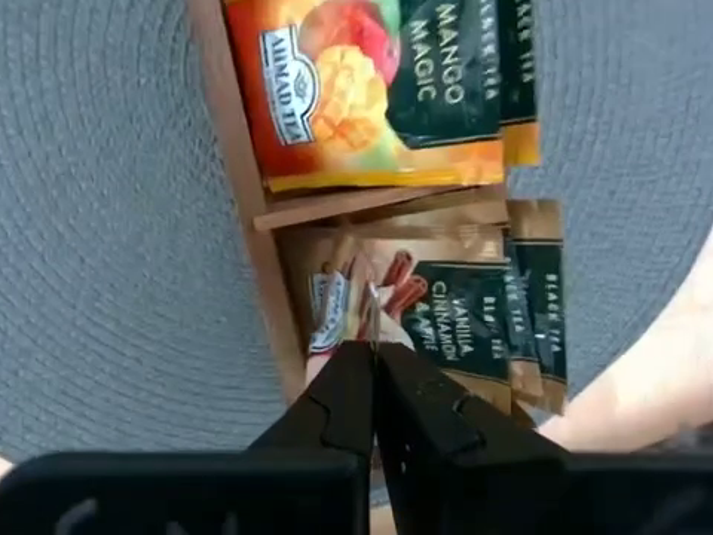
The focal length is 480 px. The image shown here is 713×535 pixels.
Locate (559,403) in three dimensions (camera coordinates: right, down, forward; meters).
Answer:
(0.058, 0.039, 0.142)

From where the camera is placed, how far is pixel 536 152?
4.97 inches

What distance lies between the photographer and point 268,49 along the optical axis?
0.13 m

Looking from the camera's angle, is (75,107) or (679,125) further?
(679,125)

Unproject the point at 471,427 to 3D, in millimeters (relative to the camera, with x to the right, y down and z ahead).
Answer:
(15, 21, 65)

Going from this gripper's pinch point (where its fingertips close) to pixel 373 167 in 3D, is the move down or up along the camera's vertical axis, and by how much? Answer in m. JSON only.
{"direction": "up", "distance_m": 0.047}

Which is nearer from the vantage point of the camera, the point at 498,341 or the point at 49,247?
the point at 498,341

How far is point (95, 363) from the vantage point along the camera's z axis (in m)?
0.18

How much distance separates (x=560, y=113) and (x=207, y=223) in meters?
0.14

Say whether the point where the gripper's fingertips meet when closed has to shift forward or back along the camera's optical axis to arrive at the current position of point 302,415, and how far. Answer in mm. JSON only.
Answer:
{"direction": "back", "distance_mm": 42}

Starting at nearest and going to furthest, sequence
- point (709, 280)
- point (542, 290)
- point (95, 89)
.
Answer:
point (542, 290) < point (95, 89) < point (709, 280)

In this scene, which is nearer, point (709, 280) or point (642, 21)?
point (642, 21)

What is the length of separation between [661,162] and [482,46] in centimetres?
12.9

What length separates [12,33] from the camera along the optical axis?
152 millimetres

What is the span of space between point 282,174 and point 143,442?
0.13 m

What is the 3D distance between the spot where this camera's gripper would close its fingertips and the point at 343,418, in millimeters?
43

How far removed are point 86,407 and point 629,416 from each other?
9.46 inches

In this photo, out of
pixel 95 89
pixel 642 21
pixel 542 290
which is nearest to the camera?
pixel 542 290

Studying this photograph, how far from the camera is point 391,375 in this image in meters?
0.08

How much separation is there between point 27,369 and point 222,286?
0.08m

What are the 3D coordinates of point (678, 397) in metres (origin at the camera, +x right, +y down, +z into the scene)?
(0.149, 0.061, 0.233)

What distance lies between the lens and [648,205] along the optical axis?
20.5 cm

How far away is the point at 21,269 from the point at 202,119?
0.09 m

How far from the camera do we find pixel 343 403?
71mm

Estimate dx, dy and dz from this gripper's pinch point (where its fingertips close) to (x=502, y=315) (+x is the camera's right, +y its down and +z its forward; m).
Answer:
(0.038, -0.005, 0.028)

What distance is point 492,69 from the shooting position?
115mm

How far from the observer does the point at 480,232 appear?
0.13 metres
